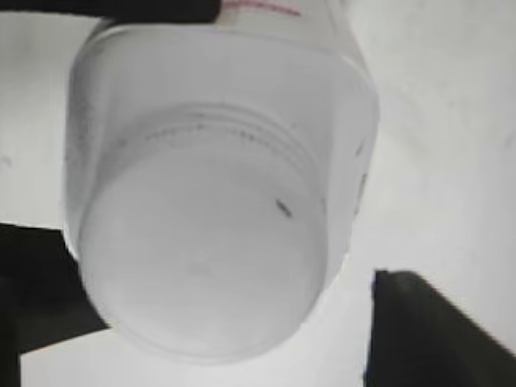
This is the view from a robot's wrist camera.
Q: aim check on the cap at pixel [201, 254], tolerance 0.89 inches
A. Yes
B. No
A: A
